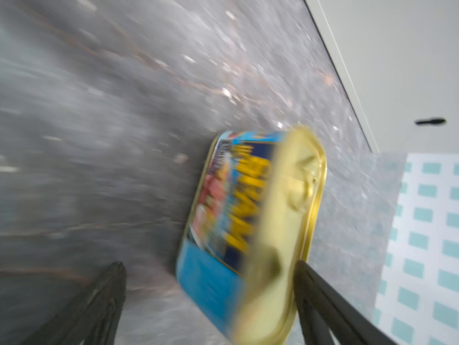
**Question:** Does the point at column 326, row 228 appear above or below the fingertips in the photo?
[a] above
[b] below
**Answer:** [a]

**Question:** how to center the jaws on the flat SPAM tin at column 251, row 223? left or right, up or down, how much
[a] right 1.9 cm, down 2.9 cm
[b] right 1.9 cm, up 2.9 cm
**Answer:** [b]

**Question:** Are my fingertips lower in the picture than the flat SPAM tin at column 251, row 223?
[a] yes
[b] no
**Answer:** [a]

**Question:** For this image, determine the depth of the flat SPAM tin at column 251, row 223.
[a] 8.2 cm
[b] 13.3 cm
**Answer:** [a]

